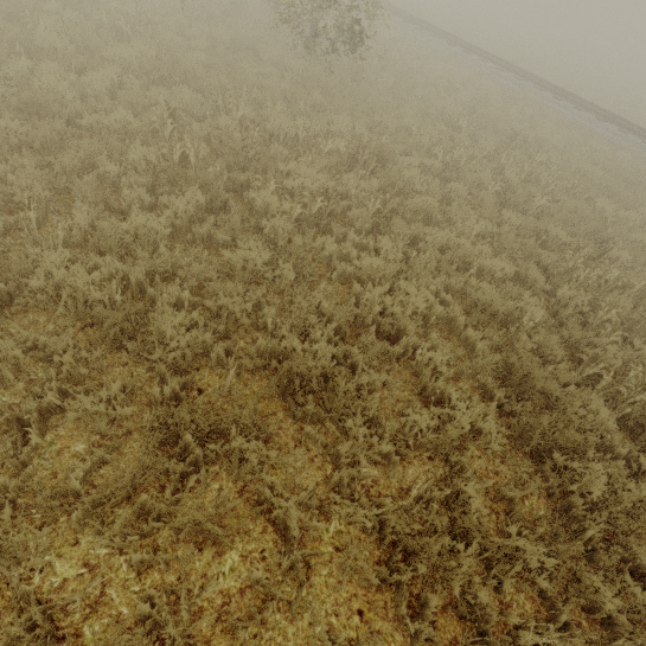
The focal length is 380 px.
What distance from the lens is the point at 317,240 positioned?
5.88 m

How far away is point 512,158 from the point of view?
398 inches

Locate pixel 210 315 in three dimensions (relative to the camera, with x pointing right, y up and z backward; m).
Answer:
(-1.32, 0.09, -4.47)

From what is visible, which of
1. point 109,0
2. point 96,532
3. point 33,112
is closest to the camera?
point 96,532

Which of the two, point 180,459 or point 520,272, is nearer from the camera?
point 180,459

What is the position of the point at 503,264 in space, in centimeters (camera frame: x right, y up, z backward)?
(322, 105, -669)

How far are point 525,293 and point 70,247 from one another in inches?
261

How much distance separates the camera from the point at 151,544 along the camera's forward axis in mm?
3155

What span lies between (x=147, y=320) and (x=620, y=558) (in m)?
5.45

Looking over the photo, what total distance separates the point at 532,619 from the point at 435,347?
2.90 meters

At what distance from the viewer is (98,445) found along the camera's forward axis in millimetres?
3524

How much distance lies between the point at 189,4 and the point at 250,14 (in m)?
2.67

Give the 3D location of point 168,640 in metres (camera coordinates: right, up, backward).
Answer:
(-0.99, -2.04, -2.54)

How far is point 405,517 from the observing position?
12.5 feet

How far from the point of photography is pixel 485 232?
7695 mm

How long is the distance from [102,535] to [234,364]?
5.88 feet

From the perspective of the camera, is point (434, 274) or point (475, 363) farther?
point (434, 274)

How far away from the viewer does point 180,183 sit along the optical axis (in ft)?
19.6

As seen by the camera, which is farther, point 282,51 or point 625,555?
point 282,51

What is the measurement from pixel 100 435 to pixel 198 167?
414cm

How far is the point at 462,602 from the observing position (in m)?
3.23

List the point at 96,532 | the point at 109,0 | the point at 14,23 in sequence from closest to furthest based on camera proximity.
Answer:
the point at 96,532, the point at 14,23, the point at 109,0

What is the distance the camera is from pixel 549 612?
323 centimetres
